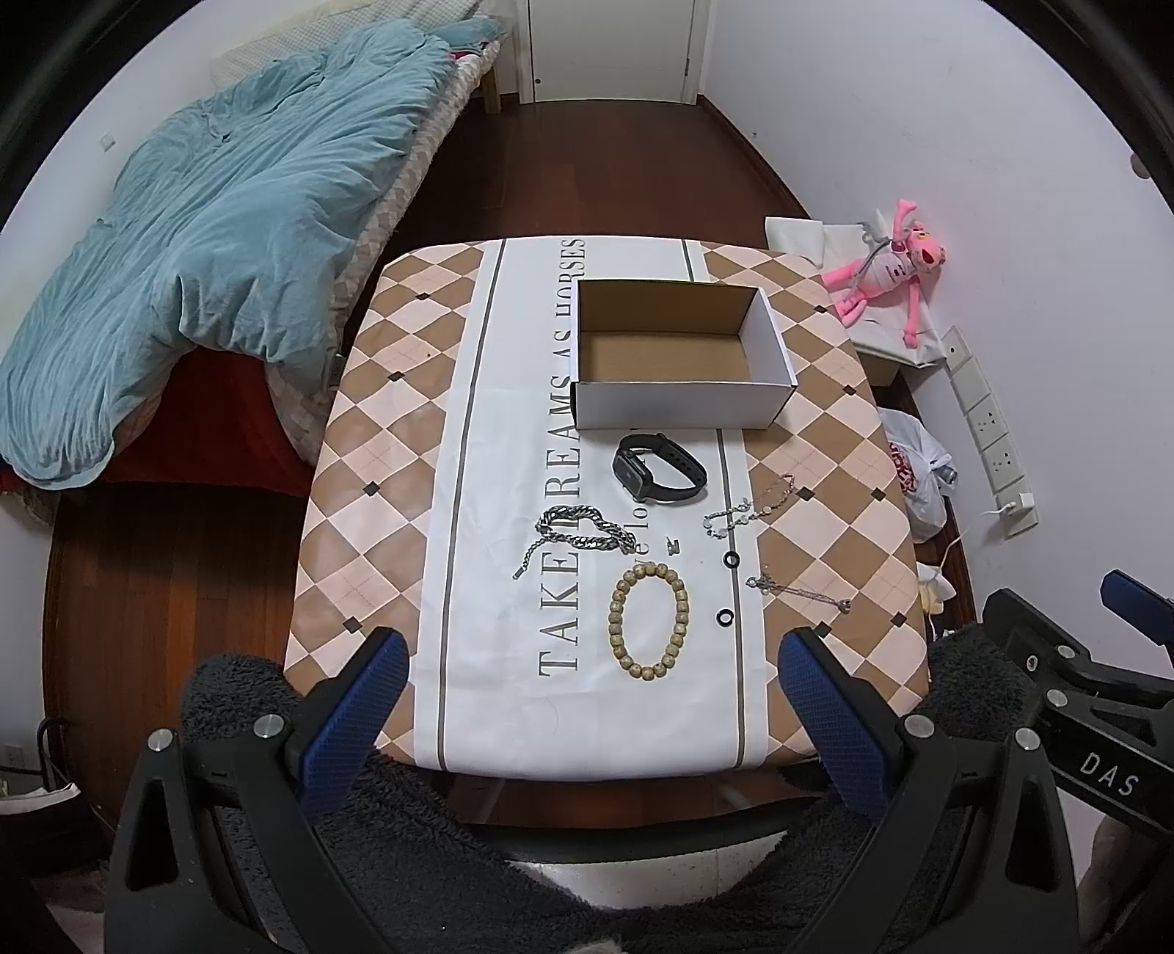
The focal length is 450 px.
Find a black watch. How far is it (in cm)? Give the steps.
Pixel: (629, 468)
Endpoints: (613, 468), (704, 468)
Size in the image = 704 − 613 = 91 px
Actual size ≈ 7.5 cm
Distance = focal length × actual size / size in the image = 450 × 7.5 / 91 = 37.1 cm
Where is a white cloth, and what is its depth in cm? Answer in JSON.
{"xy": [837, 246], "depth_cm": 86.6}
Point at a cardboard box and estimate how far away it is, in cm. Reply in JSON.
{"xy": [662, 356], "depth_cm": 42.1}
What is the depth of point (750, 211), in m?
1.257
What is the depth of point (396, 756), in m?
0.283
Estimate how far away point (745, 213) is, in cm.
125.1
